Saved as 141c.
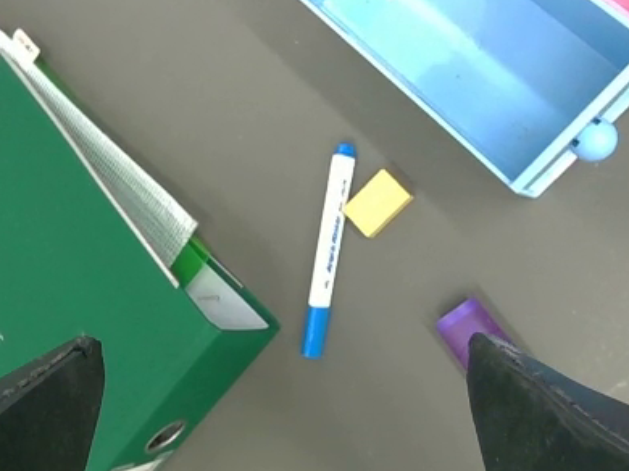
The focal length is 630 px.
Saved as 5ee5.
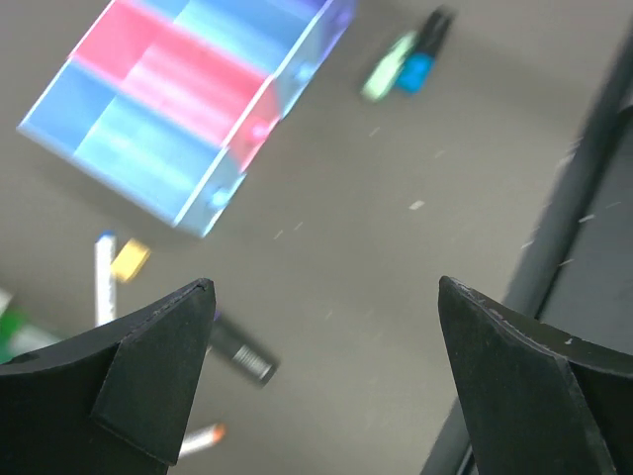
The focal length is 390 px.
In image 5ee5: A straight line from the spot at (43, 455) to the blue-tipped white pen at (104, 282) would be 343 mm long.
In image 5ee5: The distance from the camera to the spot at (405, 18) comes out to 435 mm.
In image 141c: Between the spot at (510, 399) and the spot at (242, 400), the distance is 285 mm.
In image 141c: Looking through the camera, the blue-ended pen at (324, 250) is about 360 mm away.
